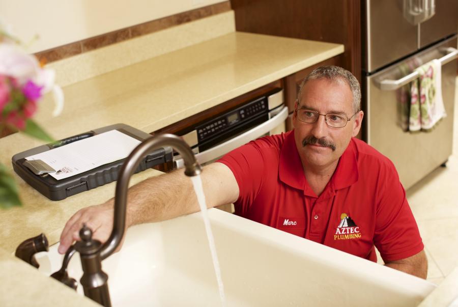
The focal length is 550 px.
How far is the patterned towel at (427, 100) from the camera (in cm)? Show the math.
Edges: (428, 62), (428, 130)
Real size ≈ 34.6 cm
Apparent size = 130 - 62 = 68 px
Depth = focal length × real size / apparent size = 550 × 34.6 / 68 = 279.9 cm
